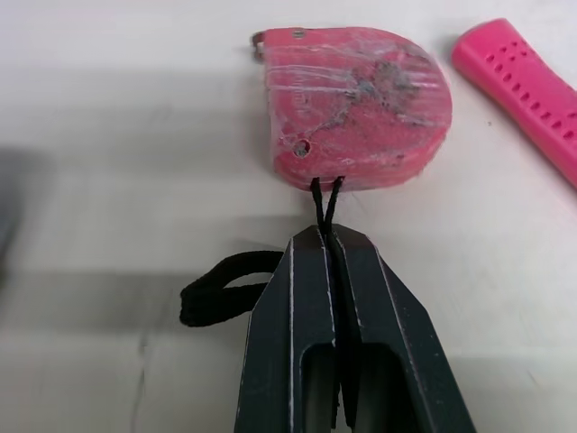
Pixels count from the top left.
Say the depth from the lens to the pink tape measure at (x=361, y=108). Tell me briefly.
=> 10.9 centimetres from the camera.
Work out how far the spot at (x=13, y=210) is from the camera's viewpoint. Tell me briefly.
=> Maybe 10.3 centimetres.
